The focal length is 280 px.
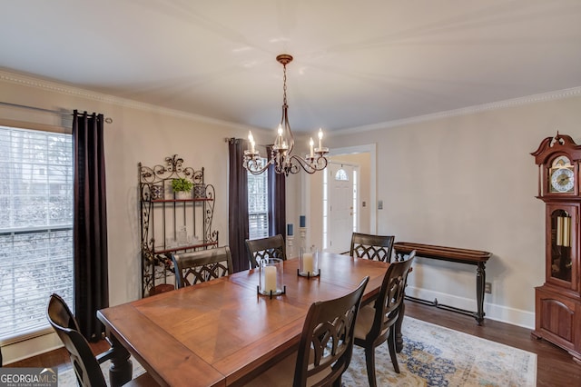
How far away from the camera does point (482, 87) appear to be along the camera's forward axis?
2.70 metres

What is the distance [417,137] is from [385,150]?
18.3 inches

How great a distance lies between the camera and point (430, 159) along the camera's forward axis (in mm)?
3689

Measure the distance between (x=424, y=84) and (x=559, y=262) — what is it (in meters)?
2.16

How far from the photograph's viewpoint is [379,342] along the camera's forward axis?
1953 mm

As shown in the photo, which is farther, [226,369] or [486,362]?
[486,362]

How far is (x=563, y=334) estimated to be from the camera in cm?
253

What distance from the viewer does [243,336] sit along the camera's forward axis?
1316 millimetres

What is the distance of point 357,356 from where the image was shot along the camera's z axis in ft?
8.23

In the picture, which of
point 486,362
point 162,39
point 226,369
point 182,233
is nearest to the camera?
point 226,369

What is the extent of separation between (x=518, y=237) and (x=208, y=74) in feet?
11.9

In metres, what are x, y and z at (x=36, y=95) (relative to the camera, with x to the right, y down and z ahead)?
(-2.28, -0.88, 2.49)

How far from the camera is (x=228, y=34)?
1.78 m

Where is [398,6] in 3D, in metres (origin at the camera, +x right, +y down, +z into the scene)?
(0.59, -1.02, 1.52)

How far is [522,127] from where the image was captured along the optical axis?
10.0 ft

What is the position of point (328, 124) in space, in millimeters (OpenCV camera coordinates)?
(557, -1026, 4105)

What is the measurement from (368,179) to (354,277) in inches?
193

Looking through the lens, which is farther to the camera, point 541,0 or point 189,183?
point 189,183

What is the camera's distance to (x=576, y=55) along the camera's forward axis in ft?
6.79

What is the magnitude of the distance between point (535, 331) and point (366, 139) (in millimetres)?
2963

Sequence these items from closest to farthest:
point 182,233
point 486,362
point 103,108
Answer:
1. point 486,362
2. point 103,108
3. point 182,233

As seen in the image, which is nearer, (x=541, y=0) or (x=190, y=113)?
(x=541, y=0)

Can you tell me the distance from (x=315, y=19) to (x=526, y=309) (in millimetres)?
3618
